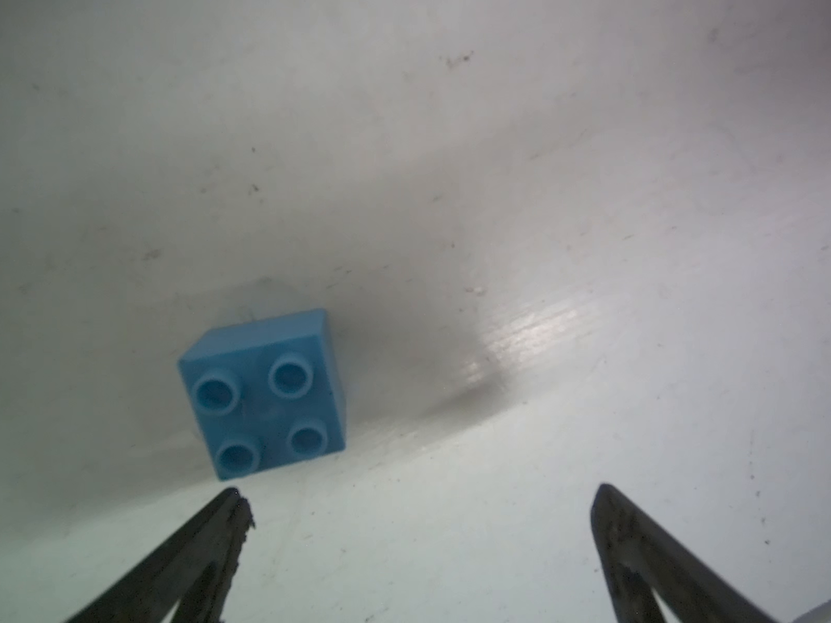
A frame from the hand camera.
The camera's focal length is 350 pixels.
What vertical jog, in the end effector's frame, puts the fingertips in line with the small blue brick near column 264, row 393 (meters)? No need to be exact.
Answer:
0.03 m up
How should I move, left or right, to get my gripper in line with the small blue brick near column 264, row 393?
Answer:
left
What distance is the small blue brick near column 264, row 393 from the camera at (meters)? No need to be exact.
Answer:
0.08 m
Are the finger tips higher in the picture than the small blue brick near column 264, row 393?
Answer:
no
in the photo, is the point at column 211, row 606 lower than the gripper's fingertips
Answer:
yes
